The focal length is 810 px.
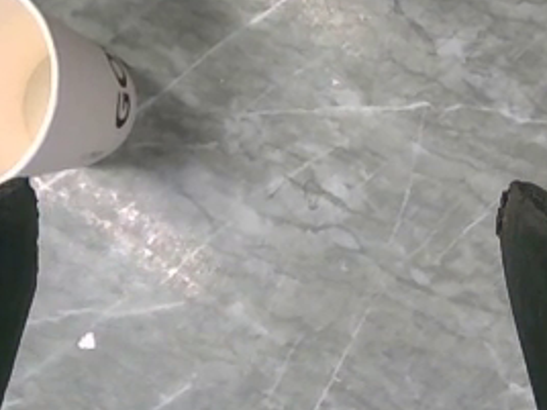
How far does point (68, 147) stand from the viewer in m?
0.339

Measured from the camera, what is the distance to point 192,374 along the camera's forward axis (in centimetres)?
41.0

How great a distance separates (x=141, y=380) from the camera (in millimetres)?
416

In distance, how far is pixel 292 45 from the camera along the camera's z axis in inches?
15.37

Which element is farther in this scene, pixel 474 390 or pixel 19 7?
pixel 474 390

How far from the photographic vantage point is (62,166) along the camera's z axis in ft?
1.180

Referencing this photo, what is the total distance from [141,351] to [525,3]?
25.3 centimetres

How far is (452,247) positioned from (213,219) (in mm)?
117

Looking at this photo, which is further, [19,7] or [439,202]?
[439,202]

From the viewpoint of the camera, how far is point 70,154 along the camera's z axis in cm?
35.0

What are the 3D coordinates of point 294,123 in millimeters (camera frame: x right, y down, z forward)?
(11, -40, 392)

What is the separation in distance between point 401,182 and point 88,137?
0.477ft

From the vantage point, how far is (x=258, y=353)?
1.317 ft

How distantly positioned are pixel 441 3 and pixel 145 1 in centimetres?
15.1

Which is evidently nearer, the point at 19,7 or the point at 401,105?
the point at 19,7

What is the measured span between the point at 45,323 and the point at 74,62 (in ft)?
0.534

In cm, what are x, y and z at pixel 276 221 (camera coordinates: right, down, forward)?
(0.2, 0.7, 39.6)

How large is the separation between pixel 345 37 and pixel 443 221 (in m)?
0.099

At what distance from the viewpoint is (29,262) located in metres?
0.149

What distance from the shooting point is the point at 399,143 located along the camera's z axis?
0.381 meters

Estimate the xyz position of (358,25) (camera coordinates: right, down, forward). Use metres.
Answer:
(0.041, -0.087, 0.383)
